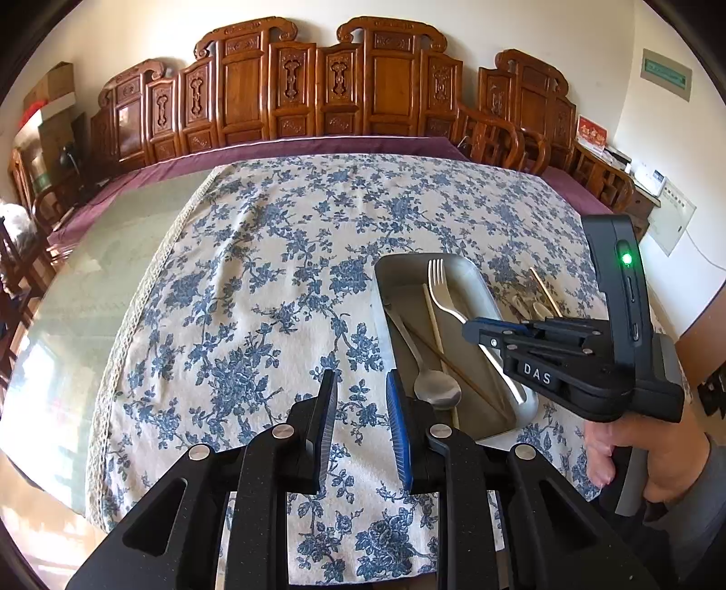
farther object (the metal spoon at (438, 390) | the metal tray at (385, 276)): metal tray
distance from camera to the fork at (438, 281) (m): 0.317
distance camera to the brown chopstick at (453, 368) (m): 0.278
dist the metal tray at (385, 276) to the surface at (231, 417) (m): 0.226
camera depth of the pale chopstick at (433, 318) (m): 0.317
camera-to-surface at (188, 320) distance (m): 0.298
the surface at (566, 335) distance from lens (m): 0.170
